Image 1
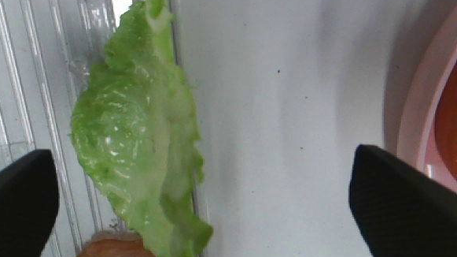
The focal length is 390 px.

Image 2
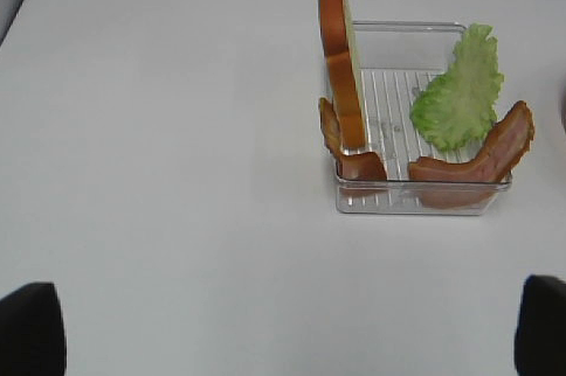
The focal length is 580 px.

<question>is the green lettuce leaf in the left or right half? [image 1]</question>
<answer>left</answer>
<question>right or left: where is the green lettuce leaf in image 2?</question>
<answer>right</answer>
